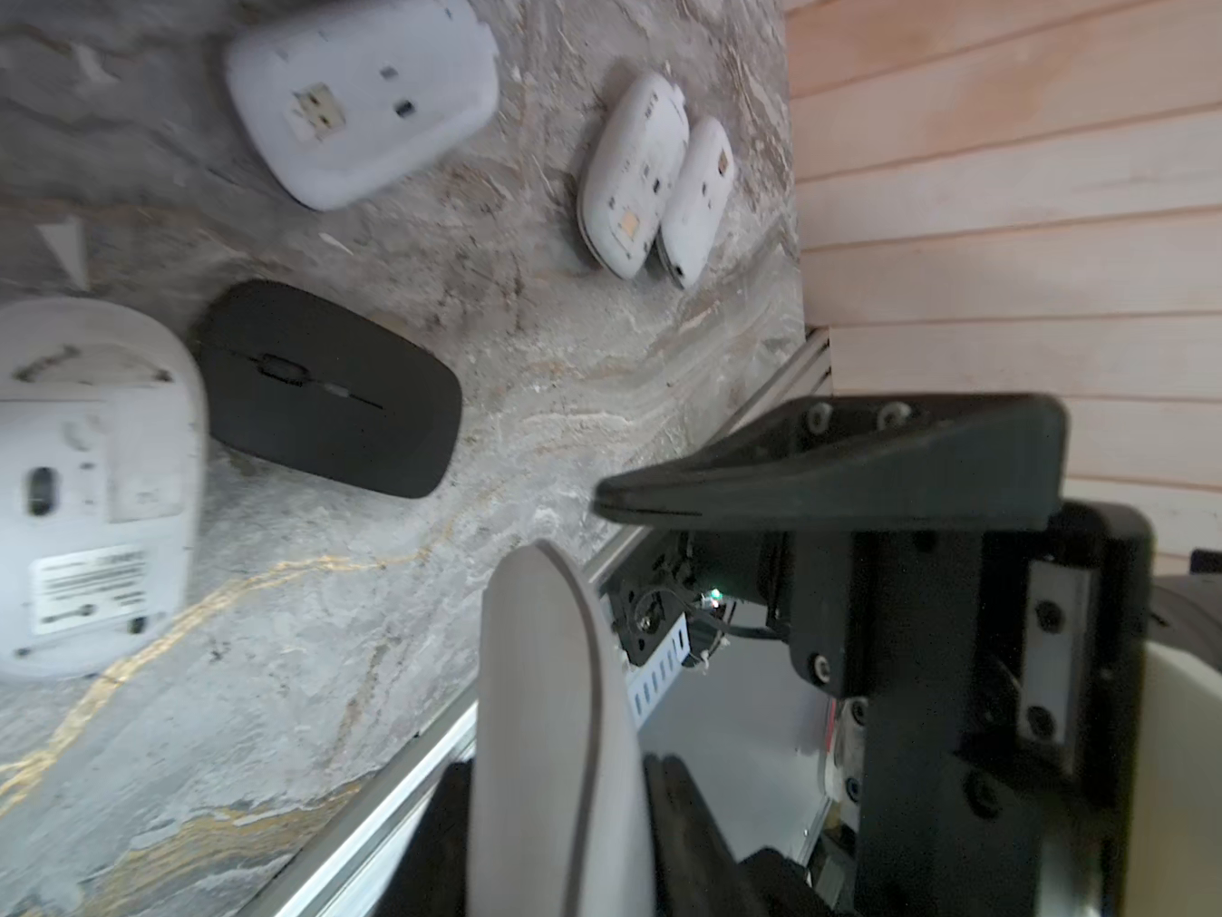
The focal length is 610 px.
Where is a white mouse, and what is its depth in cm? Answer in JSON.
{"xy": [642, 144], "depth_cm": 33.3}
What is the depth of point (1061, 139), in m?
0.458
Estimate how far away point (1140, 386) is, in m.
0.505
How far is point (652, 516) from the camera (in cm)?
12.7
